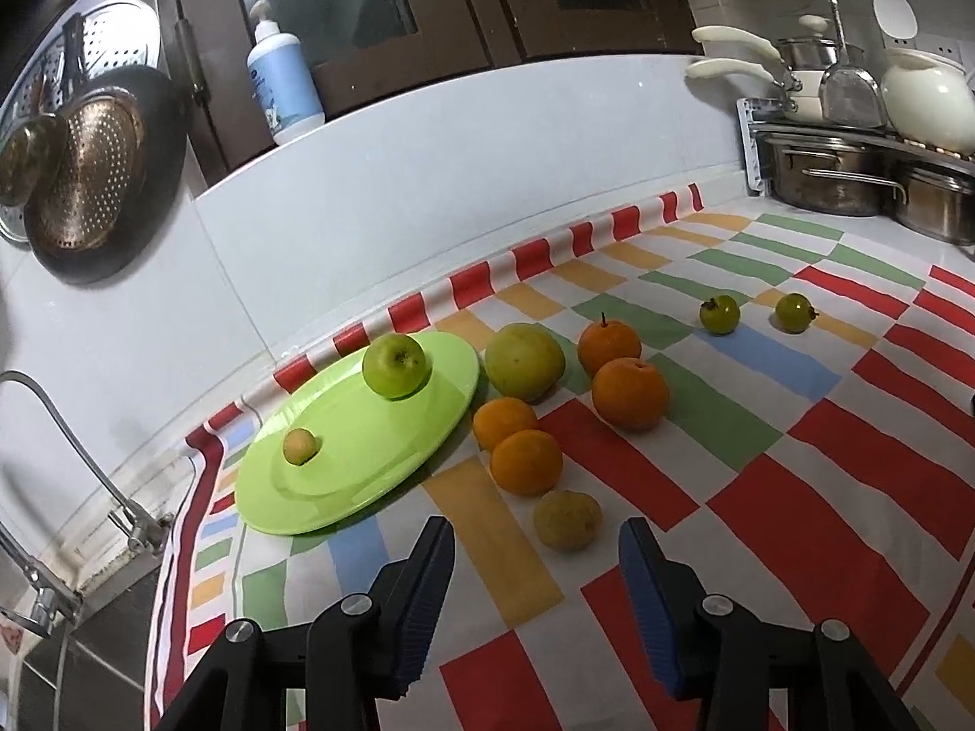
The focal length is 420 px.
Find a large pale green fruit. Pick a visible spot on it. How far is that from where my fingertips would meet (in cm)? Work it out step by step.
Where the fingertips would meet: at (535, 528), depth ~ 13.1 cm
Large pale green fruit: at (526, 361), depth ~ 24.2 cm
Forward = object depth - fingertip depth = 24.2 - 13.1 = 11.1 cm
Right of the fingertips ~ -0.5 cm
Down from the fingertips ~ -6.9 cm
Distance = sqrt(forward**2 + right**2 + down**2) = sqrt(11.1**2 + (-0.5)**2 + (-6.9)**2) = 13.1 cm
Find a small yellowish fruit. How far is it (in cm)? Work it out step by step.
Location: (567, 519)
Edges: (532, 521), (603, 521)
Apparent size = 603 - 532 = 71 px
Physical size ~ 3.0 cm
Depth = focal length * physical size / apparent size = 420 * 3.0 / 71 = 17.7 cm
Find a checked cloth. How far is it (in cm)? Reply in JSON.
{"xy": [844, 475], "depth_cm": 15.7}
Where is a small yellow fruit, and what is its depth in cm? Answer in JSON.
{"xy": [298, 446], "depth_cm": 27.4}
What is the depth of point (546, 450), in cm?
19.9
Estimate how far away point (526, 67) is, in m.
0.34
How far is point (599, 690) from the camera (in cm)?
12.6
